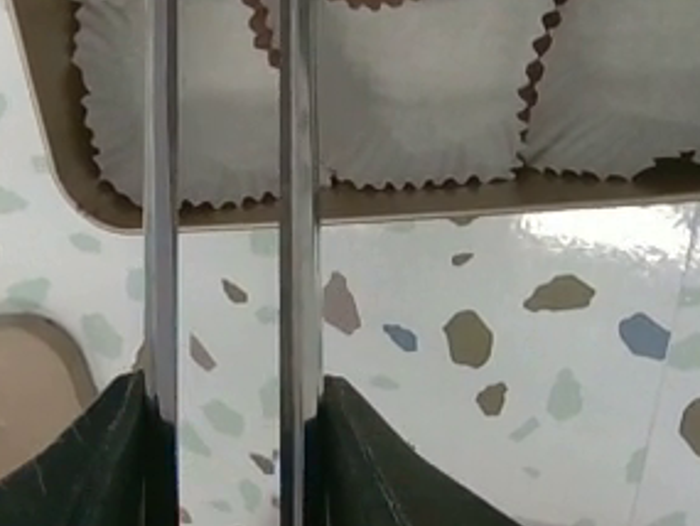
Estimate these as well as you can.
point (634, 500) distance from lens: 30 cm.
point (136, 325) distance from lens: 33 cm.
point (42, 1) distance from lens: 26 cm.
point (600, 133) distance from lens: 25 cm.
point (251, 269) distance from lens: 31 cm.
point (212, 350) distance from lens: 32 cm.
